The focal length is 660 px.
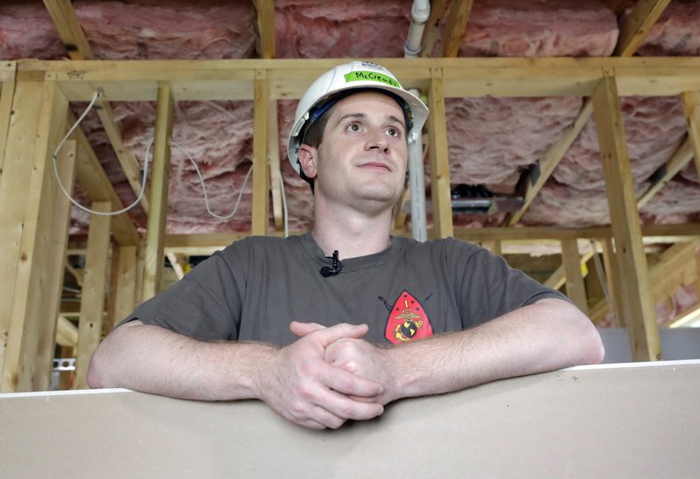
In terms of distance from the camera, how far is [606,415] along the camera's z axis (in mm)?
907

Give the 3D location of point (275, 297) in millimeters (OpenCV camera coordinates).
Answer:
(-163, 127, 1444)

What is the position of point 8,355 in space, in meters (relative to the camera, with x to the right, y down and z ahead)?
(-1.26, 0.43, 2.44)

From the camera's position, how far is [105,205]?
4238 millimetres

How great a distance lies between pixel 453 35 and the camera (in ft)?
9.41

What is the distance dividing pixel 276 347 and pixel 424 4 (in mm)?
1973

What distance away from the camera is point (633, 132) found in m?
3.99

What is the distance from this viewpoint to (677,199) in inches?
195

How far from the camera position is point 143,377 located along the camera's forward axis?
108cm

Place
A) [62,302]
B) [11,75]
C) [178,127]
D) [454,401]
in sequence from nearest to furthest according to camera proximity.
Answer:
[454,401] → [11,75] → [178,127] → [62,302]

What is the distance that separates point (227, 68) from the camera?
2848mm

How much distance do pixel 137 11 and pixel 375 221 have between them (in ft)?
6.15

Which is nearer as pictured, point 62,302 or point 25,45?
point 25,45

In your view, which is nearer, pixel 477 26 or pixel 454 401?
pixel 454 401

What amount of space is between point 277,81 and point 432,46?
769mm

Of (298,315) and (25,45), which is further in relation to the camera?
(25,45)

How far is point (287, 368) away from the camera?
37.4 inches

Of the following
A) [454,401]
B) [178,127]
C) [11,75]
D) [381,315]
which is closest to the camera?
[454,401]

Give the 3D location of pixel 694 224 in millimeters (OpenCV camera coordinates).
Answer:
(2758, -123, 5312)

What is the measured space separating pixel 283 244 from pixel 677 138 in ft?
11.1

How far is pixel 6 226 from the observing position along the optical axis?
8.54ft

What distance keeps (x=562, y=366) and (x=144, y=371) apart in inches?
27.3

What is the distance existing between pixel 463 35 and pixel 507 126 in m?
1.08
